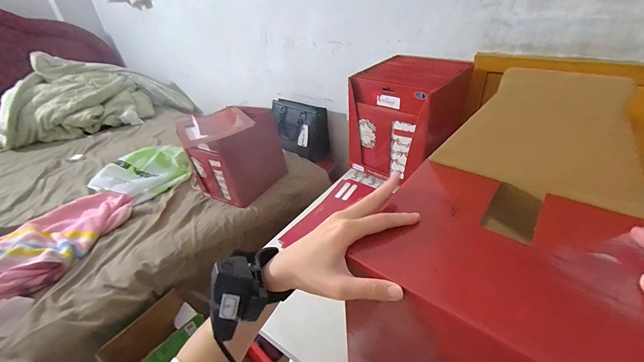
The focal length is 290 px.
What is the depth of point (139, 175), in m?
1.025
